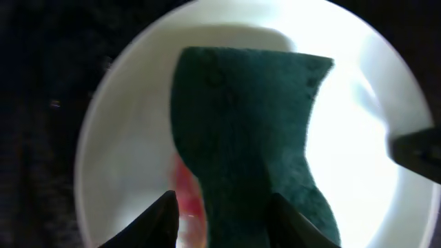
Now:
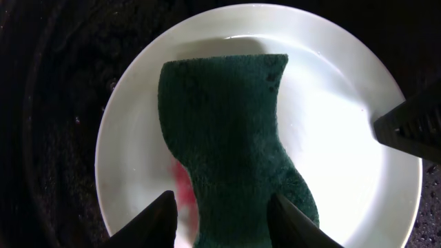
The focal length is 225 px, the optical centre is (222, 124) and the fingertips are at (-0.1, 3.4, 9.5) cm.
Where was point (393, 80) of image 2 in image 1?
[424, 102]
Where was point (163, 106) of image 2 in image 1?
[178, 102]
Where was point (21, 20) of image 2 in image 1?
out of view
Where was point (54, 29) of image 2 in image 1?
out of view
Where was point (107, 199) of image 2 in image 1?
[91, 209]
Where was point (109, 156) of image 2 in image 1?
[97, 157]
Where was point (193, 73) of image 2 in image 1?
[221, 65]
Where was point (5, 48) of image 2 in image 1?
out of view
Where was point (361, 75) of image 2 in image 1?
[389, 91]
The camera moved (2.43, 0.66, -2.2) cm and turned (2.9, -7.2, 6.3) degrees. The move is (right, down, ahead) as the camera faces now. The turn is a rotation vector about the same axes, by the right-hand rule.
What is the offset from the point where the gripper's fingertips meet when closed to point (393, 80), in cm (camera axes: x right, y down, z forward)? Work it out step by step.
Match in image 1: (424, 102)
Lens distortion: small
Without the rotation = (424, 102) rotated by (-2.9, 7.2, -6.3) degrees = (476, 85)
Disparity in x = 476 - 393 = 83 px
Pixels from centre = 476 - 222 = 254 px
Depth = (focal length × move right - pixels from centre × move ahead) / disparity = (225 × 2.43 - 254 × (-2.2)) / 83 = (546.75 - (-558.8)) / 83 = 1105.55 / 83 = 13.3 cm
Right of the camera ≈ 10.3 cm
Down from the camera ≈ -2.6 cm
From the fingertips = (right, down, depth) - fingertips = (10.3, -2.6, 13.3) - (-0.1, 3.4, 9.5) = (10.4, -6.0, 3.8) cm
Would closing now pinch that exact spot? no
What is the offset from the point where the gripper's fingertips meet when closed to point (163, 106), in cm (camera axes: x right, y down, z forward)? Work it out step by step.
Match in image 1: (178, 102)
Lens distortion: small
Without the rotation = (178, 102) rotated by (-2.9, 7.2, -6.3) degrees = (205, 117)
Disparity in x = 205 - 163 = 42 px
Pixels from centre = 205 - 222 = -17 px
Depth = (focal length × move right - pixels from centre × move ahead) / disparity = (225 × 2.43 - (-17) × (-2.2)) / 42 = (546.75 - 37.4) / 42 = 509.35 / 42 = 12.1 cm
Right of the camera = (x - centre x) × depth / focal length = (163 - 222) × 12.1 / 225 = -3.2 cm
Down from the camera = (y - centre y) × depth / focal length = (106 - 124) × 12.1 / 225 = -1.0 cm
From the fingertips = (right, down, depth) - fingertips = (-3.2, -1.0, 12.1) - (-0.1, 3.4, 9.5) = (-3.1, -4.4, 2.6) cm
Would closing now pinch that exact spot? no
